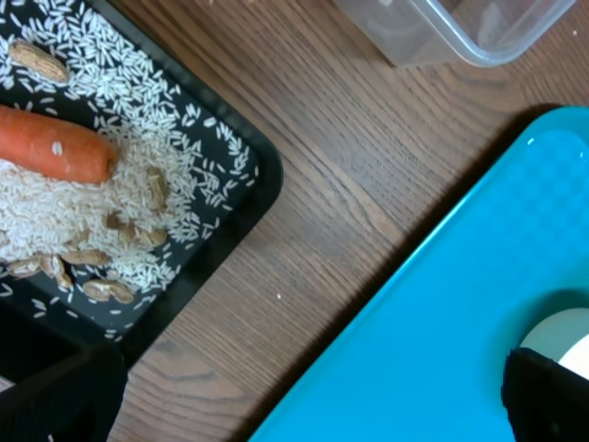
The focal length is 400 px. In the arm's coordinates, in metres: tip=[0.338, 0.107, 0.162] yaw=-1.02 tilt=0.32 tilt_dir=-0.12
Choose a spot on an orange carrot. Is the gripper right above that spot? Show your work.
Orange carrot: pixel (21, 129)
Where the gripper would land: (262, 220)
Gap right in the image ≈ -0.119 m
Gap up in the image ≈ 0.056 m
Image right, in the arm's axes = (cos(yaw), sin(yaw)) = (cos(-1.02), sin(-1.02)) = (0.523, -0.852)
Image up, in the arm's axes = (-sin(yaw), cos(yaw)) = (0.852, 0.523)
Move = gap right × image right + gap up × image up = -0.119 × (0.523, -0.852) + 0.056 × (0.852, 0.523) = (-0.015, 0.131) m
Target = tip + move = (0.338, 0.107) + (-0.015, 0.131) = (0.323, 0.238) m
Distance to move = √((-0.015)² + 0.131²) = 0.132 m
Lined up (within 0.02 m)? 0.132 ≥ 0.02, so no
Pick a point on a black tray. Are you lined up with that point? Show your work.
Black tray: pixel (228, 233)
Where the gripper would land: (262, 220)
Gap right in the image ≈ -0.021 m
Gap up in the image ≈ -0.006 m
Image right, in the arm's axes = (cos(yaw), sin(yaw)) = (cos(-1.02), sin(-1.02)) = (0.523, -0.852)
Image up, in the arm's axes = (-sin(yaw), cos(yaw)) = (0.852, 0.523)
Move = gap right × image right + gap up × image up = -0.021 × (0.523, -0.852) + (-0.006) × (0.852, 0.523) = (-0.016, 0.015) m
Target = tip + move = (0.338, 0.107) + (-0.016, 0.015) = (0.322, 0.122) m
Distance to move = √((-0.016)² + 0.015²) = 0.022 m
Lined up (within 0.02 m)? 0.022 ≥ 0.02, so no
